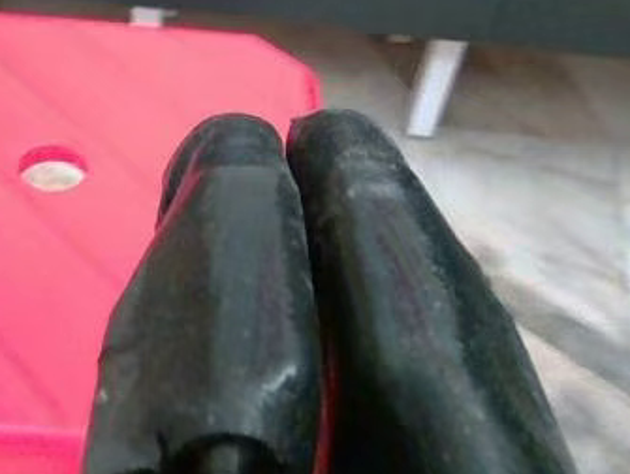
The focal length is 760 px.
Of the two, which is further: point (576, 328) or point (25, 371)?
point (576, 328)

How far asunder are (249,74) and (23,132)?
131 mm

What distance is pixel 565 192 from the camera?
1099 millimetres

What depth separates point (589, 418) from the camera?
860 millimetres

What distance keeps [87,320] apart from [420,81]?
2.811 ft

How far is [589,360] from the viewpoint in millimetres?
908

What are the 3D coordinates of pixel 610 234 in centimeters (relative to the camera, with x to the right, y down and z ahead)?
(38.7, -0.7, 105.2)

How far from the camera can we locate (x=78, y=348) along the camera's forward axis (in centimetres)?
28.4

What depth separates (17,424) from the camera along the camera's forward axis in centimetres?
26.1

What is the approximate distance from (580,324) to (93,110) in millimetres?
722

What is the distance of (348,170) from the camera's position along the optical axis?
0.245 ft

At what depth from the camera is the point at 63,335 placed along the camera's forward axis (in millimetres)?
287

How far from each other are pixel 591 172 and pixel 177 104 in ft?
2.89

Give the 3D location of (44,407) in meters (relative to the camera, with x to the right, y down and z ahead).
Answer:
(-0.096, 0.059, 0.267)

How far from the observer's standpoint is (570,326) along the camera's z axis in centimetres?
93.6

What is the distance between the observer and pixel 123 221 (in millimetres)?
331

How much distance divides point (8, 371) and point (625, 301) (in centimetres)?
85.2

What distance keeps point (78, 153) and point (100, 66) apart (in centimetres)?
7.3

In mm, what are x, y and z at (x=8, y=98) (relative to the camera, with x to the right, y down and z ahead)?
(-159, -71, 373)
